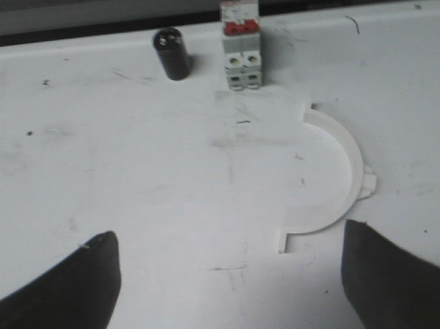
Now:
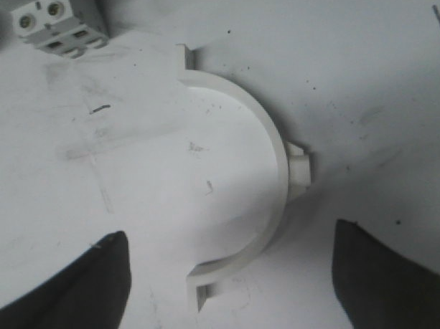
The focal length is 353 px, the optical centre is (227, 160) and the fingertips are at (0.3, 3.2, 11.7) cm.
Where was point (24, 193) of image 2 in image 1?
[177, 158]
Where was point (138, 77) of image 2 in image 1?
[273, 110]
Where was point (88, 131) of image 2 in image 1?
[232, 133]
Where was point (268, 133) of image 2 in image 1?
[349, 159]
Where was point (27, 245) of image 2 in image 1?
[167, 191]
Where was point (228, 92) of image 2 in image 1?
[330, 129]
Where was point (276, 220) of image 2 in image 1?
[345, 209]
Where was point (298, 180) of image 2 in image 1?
[367, 186]
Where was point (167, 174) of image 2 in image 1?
[276, 168]
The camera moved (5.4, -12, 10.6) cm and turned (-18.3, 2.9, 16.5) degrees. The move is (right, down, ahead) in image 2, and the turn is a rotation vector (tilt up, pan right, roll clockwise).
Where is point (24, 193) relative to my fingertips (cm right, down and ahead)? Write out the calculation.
Match in image 1: (177, 158)
Lens distortion: small
With the camera's turn undone = (177, 158) rotated by (18.3, -2.9, -16.5) degrees = (141, 60)
Disparity in y = 60 − 193 = -133 px
Pixels from centre = 60 − 160 = -100 px
Depth = (focal length × move down − pixels from centre × move ahead) ÷ disparity = (353 × (-12) − (-100) × 10.6) ÷ (-133) = (-4236 − (-1060)) ÷ (-133) = -3176 ÷ (-133) = 23.9 cm
Right of the camera = (x − centre x) × depth ÷ focal length = (24 − 227) × 23.9 ÷ 353 = -13.7 cm
Down from the camera = (y − centre y) × depth ÷ focal length = (193 − 160) × 23.9 ÷ 353 = 2.2 cm
Offset = (right, down, depth) − fingertips = (-13.7, 2.2, 23.9) − (0.3, 3.2, 11.7) = (-14.0, -1.0, 12.2) cm
Between the fingers? no
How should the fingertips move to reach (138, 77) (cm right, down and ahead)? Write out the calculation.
Match in image 1: (273, 110)
Lens distortion: small
With the camera's turn undone = (273, 110) rotated by (18.3, -2.9, -16.5) degrees = (224, -23)
Disparity in y = -23 − 77 = -100 px
Pixels from centre = -23 − 160 = -183 px
Depth = (focal length × move down − pixels from centre × move ahead) ÷ disparity = (353 × (-12) − (-183) × 10.6) ÷ (-100) = (-4236 − (-1939.8)) ÷ (-100) = -2296.2 ÷ (-100) = 23.0 cm
Right of the camera = (x − centre x) × depth ÷ focal length = (138 − 227) × 23.0 ÷ 353 = -5.8 cm
Down from the camera = (y − centre y) × depth ÷ focal length = (77 − 160) × 23.0 ÷ 353 = -5.4 cm
Offset = (right, down, depth) − fingertips = (-5.8, -5.4, 23.0) − (0.3, 3.2, 11.7) = (-6.1, -8.6, 11.3) cm
Between the fingers? no
